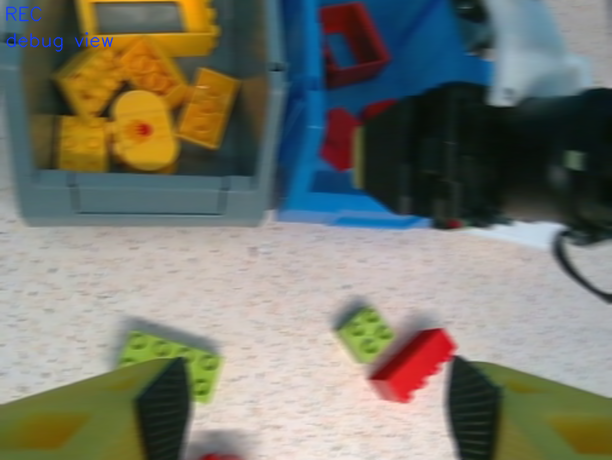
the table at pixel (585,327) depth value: 44.7 cm
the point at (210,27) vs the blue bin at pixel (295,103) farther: the point at (210,27)
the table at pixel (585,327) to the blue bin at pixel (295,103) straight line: 35.6 cm
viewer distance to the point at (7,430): 6.4 cm
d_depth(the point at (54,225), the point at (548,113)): 11.5 cm
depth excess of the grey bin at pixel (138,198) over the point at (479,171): 9.0 cm
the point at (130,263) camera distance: 33.9 cm
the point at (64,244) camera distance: 32.9 cm
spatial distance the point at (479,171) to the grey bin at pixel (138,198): 20.5 cm
